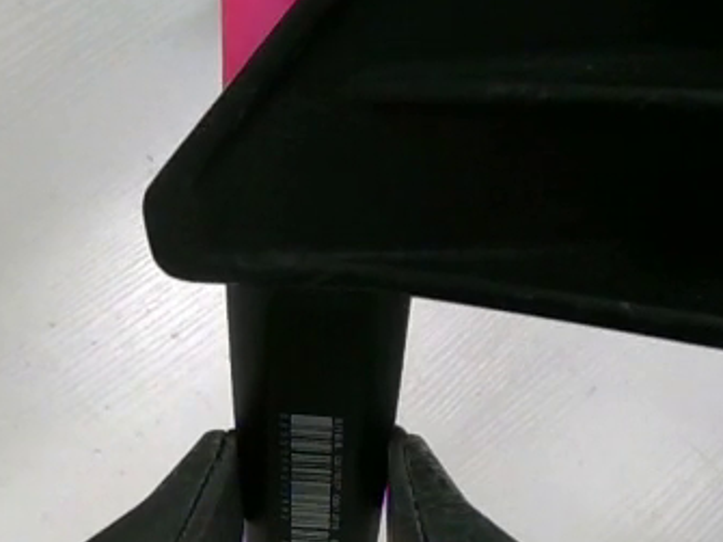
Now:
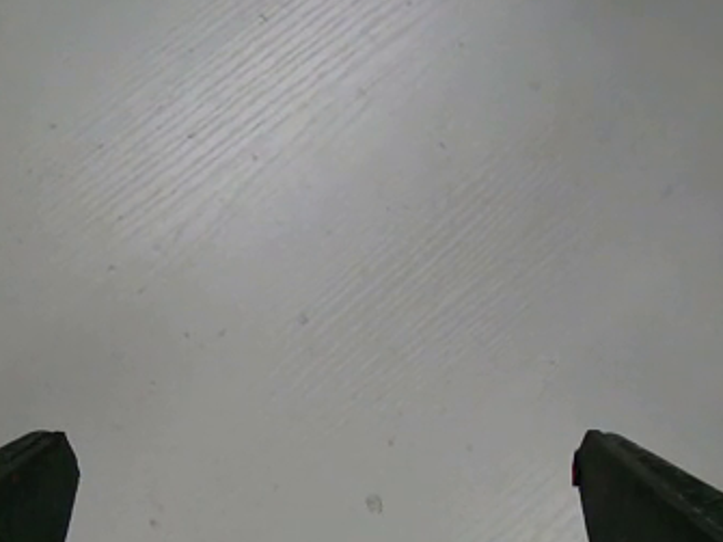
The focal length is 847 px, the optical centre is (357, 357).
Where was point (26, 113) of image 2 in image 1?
[30, 314]
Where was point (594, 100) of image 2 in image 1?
hidden
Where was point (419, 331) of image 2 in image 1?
hidden
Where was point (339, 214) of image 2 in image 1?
hidden
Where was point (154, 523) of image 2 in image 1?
out of view
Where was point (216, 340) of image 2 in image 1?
hidden
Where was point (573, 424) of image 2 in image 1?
out of view
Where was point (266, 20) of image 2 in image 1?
hidden
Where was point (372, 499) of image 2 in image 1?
out of view
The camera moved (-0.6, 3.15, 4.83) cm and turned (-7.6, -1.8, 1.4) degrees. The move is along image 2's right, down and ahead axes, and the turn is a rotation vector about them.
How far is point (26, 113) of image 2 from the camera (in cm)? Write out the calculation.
Same point in image 1: (30, 314)
Lens distortion: small
With the camera's turn undone = (30, 314) rotated by (7.6, 1.8, -1.4) degrees = (53, 209)
Disparity in y = 209 − 113 = 96 px
Pixels from centre = 209 − 357 = -148 px
Depth = (focal length × move down − pixels from centre × move ahead) ÷ disparity = (847 × 3.15 − (-148) × 4.83) ÷ 96 = (2668.05 − (-714.84)) ÷ 96 = 3382.89 ÷ 96 = 35.2 cm
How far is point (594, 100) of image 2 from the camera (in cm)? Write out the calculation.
Same point in image 1: hidden, so can't triangulate
Depth by eye ≈ 37.5 cm
